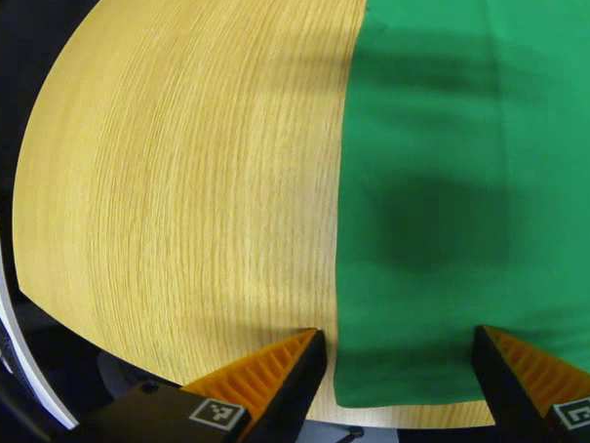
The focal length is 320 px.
Comparing the surface at (379, 406) with the surface at (142, 278), the nearer to the camera is the surface at (379, 406).
Comparing the surface at (404, 351) with the surface at (266, 198), the nearer to the camera is the surface at (404, 351).
Comparing the surface at (273, 155) with the surface at (510, 225), the nearer to the camera is the surface at (510, 225).
